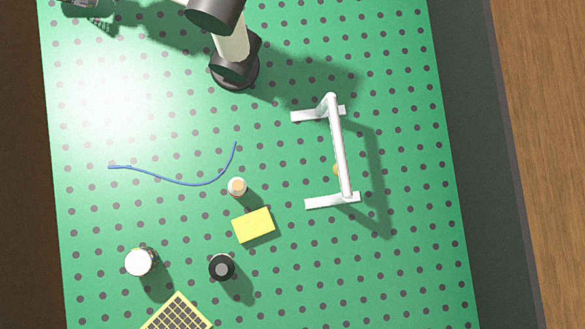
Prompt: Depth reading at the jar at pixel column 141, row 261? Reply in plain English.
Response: Approximately 1.4 m.

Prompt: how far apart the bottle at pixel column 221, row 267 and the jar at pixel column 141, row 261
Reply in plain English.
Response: Close to 0.2 m.

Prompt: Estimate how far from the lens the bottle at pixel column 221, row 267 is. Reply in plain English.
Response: 1.4 m, roughly.

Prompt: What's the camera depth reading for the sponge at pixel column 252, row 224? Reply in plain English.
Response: 1.5 m.

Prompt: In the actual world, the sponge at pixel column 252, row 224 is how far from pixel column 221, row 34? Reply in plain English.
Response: ~0.5 m

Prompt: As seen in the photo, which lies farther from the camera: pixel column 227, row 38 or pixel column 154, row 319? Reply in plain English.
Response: Pixel column 154, row 319 is deeper.

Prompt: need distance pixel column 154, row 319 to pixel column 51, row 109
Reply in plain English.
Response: They're about 0.6 m apart.

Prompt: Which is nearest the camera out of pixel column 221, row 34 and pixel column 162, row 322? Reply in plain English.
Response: The nearer one is pixel column 221, row 34.

